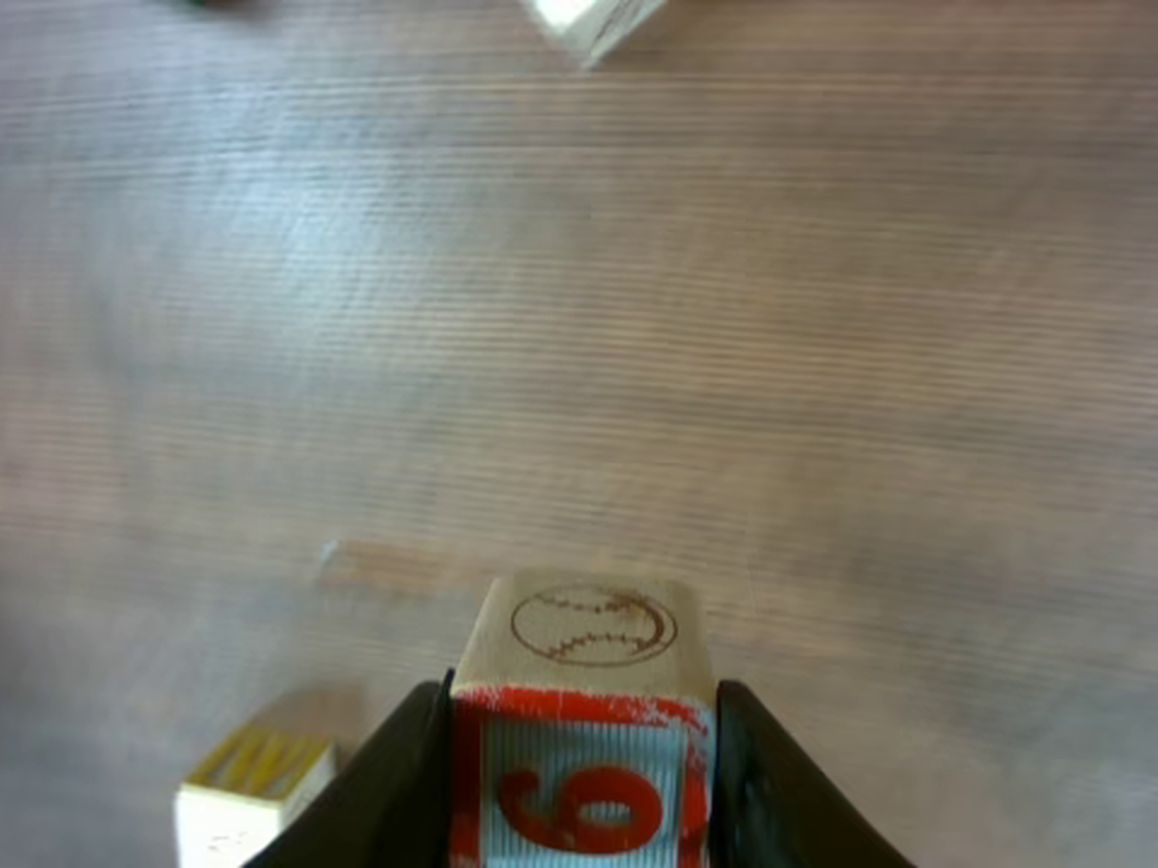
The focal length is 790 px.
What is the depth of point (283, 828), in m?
0.195
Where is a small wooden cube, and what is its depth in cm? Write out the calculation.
Pixel: (582, 683)
Edges: (454, 718), (712, 722)
Span in the image = sqrt((712 - 454)**2 + (722 - 718)**2) = 258 px
True span ~ 2.8 cm
Depth = focal length * true span / span in the image = 790 * 2.8 / 258 = 8.6 cm
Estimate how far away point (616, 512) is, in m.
0.192
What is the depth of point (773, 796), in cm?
6.6
